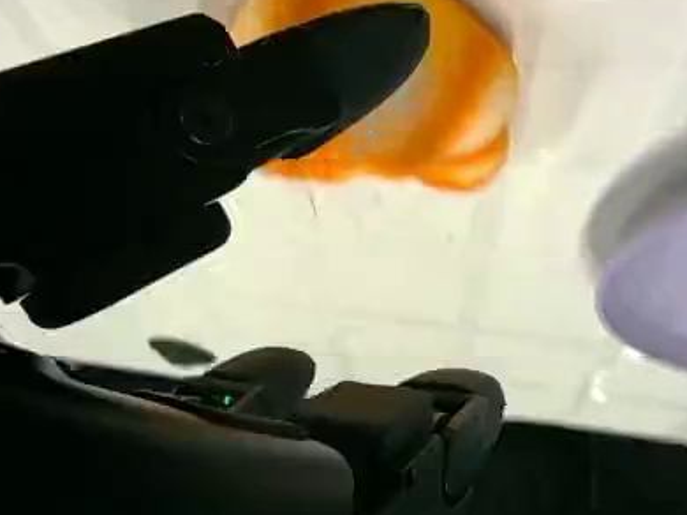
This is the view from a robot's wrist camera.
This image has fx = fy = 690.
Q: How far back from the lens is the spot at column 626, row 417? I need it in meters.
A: 0.507
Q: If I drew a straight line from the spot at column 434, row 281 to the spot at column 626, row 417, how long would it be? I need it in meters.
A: 0.238
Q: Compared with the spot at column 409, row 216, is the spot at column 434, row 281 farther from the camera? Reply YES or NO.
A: YES
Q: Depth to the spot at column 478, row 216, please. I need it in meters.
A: 0.308
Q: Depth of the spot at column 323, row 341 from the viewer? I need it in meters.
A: 0.487
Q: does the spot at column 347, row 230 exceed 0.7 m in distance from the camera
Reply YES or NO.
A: NO
